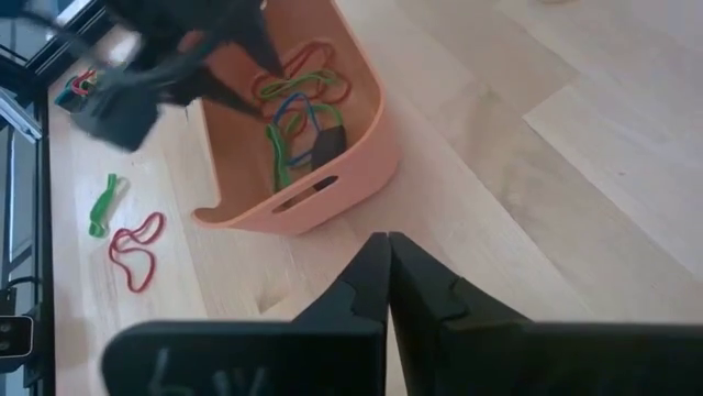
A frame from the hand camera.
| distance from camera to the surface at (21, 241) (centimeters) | 44.3 |
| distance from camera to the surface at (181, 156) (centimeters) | 37.5 |
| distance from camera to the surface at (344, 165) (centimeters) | 20.2 |
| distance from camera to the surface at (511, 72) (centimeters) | 25.5 |
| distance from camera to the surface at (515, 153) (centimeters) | 23.3 |
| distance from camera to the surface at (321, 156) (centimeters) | 27.1 |
